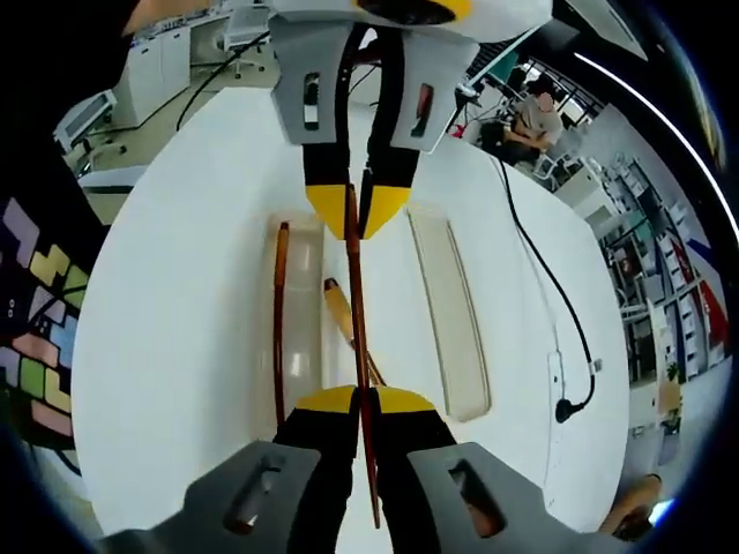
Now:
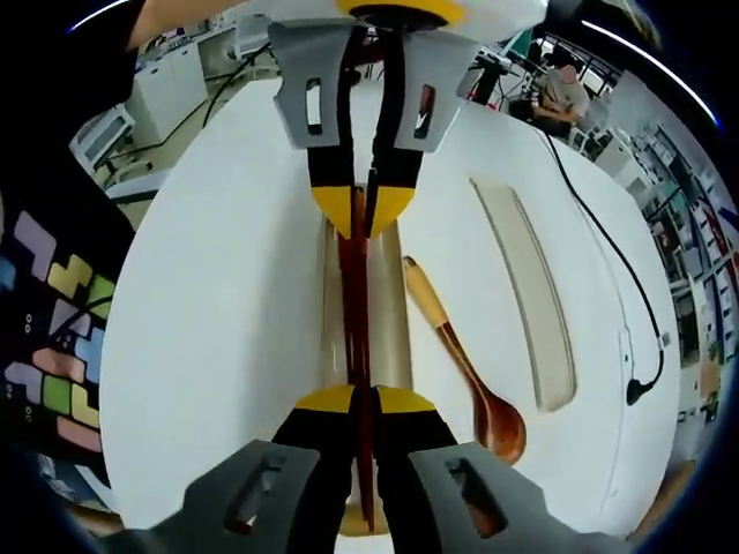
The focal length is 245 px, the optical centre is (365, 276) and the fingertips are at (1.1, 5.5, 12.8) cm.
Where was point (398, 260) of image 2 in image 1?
[320, 281]
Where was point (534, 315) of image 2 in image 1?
[447, 337]
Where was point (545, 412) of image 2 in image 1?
[455, 422]
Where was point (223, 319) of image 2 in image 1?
[185, 319]
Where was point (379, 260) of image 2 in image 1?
[307, 277]
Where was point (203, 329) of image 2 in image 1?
[169, 327]
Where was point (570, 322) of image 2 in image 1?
[488, 345]
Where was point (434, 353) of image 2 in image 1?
[346, 363]
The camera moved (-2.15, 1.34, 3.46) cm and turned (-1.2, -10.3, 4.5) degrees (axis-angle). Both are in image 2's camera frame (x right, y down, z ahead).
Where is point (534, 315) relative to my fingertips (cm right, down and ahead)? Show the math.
In image 1: (447, 337)
Lens distortion: too large to triangulate
Depth ≈ 17.3 cm
Right of the camera ≈ 14.5 cm
Down from the camera ≈ 3.4 cm
Offset = (right, down, depth) - fingertips = (14.5, 3.4, 17.3) - (1.1, 5.5, 12.8) = (13.4, -2.1, 4.5) cm
Would closing now pinch that exact spot? no
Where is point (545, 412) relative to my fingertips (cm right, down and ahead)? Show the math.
In image 1: (455, 422)
Lens distortion: too large to triangulate
Depth ≈ 13.8 cm
Right of the camera ≈ 14.9 cm
Down from the camera ≈ 11.3 cm
Offset = (right, down, depth) - fingertips = (14.9, 11.3, 13.8) - (1.1, 5.5, 12.8) = (13.8, 5.8, 1.0) cm
Would closing now pinch that exact spot? no
